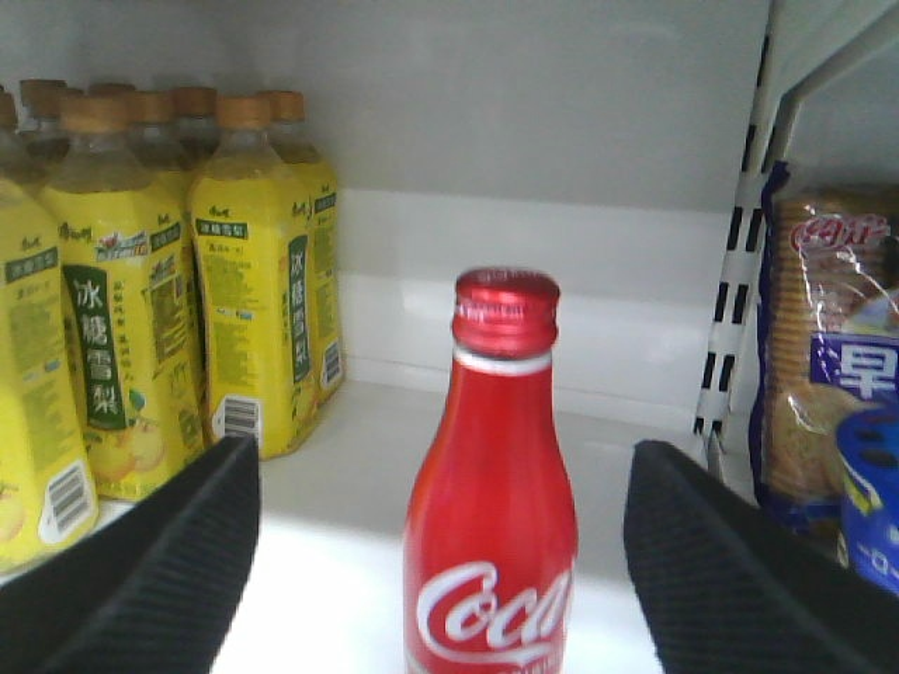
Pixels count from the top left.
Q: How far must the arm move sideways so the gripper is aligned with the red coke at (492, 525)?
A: Approximately 12 mm right.
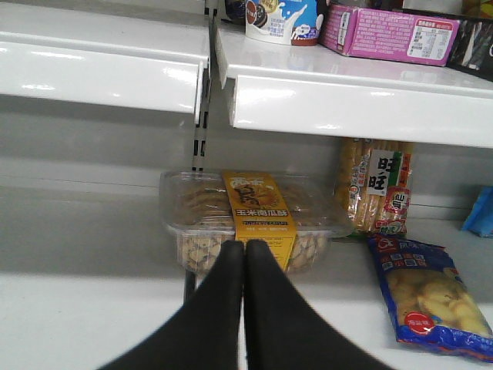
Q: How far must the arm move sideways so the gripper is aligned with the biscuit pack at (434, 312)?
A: Approximately 214 mm right.
